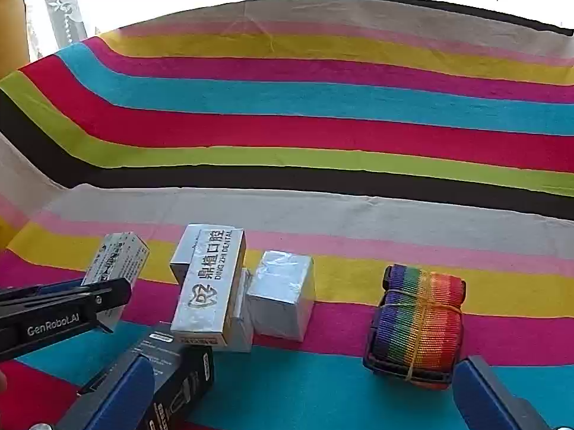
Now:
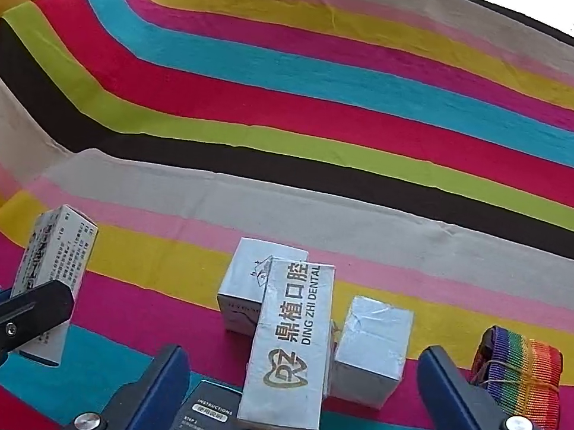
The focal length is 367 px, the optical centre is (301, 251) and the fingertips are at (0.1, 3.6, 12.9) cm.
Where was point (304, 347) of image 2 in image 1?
[216, 281]
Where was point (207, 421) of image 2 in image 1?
[158, 342]
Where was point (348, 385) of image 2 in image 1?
[267, 318]
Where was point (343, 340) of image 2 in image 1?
[254, 281]
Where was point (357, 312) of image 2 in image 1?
[265, 261]
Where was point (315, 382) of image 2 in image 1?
[222, 301]
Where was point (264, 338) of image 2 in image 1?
[190, 279]
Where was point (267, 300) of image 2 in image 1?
[194, 256]
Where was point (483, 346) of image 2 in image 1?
[384, 280]
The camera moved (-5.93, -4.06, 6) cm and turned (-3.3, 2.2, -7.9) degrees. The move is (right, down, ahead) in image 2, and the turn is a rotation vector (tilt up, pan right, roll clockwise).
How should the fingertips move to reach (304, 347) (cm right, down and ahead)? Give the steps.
Match in image 1: (216, 281)
Lens distortion: small
Without the rotation = (216, 281) rotated by (3.3, -2.2, 7.9) degrees = (199, 247)
Shift in x = 199 - 304 = -105 px
Pixels from centre = 199 - 301 = -102 px
Depth = (focal length * move right - pixels from centre * move ahead) / shift = (367 * (-5.93) - (-102) * 6) / (-105) = (-2176.31 - (-612)) / (-105) = -1564.31 / (-105) = 14.9 cm
Right of the camera = (x - centre x) * depth / focal length = (304 - 301) * 14.9 / 367 = 0.1 cm
Down from the camera = (y - centre y) * depth / focal length = (347 - 251) * 14.9 / 367 = 3.9 cm
Offset = (right, down, depth) - fingertips = (0.1, 3.9, 14.9) - (0.1, 3.6, 12.9) = (0.0, 0.3, 2.0) cm
Would closing now pinch that exact spot? no
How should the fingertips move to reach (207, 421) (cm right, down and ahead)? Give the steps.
Match in image 1: (158, 342)
Lens distortion: too large to triangulate
Depth: about 13.5 cm
Right of the camera: about -3.8 cm
Down from the camera: about 7.0 cm
Offset = (right, down, depth) - fingertips = (-3.8, 7.0, 13.5) - (0.1, 3.6, 12.9) = (-3.9, 3.4, 0.6) cm
Would closing now pinch that exact spot? no
